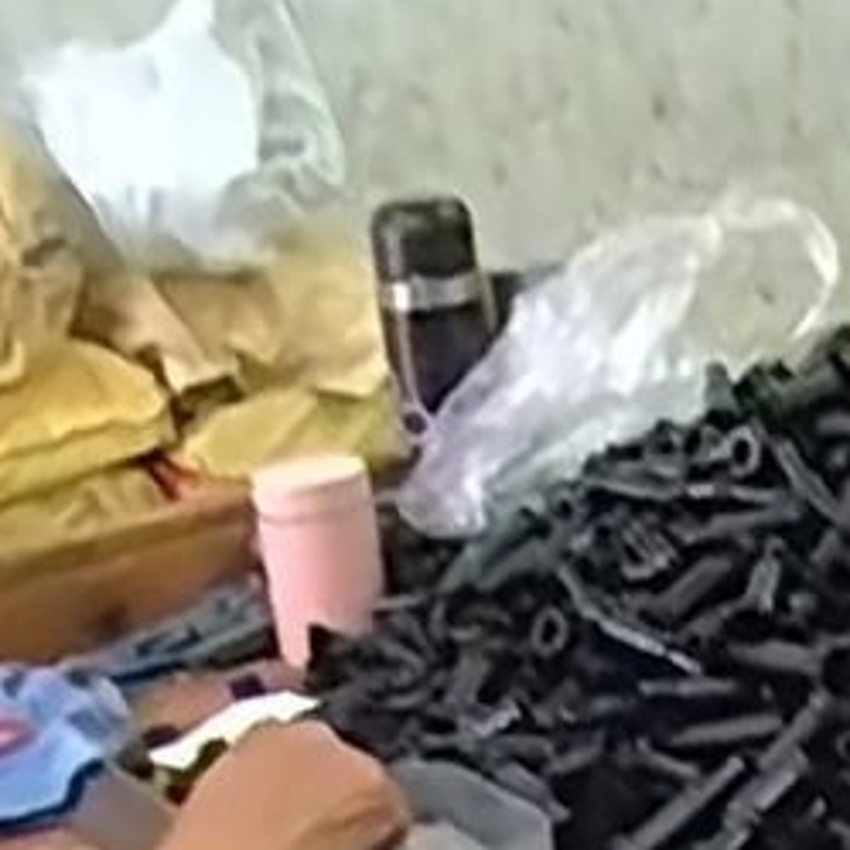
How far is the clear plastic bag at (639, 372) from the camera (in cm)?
128.5
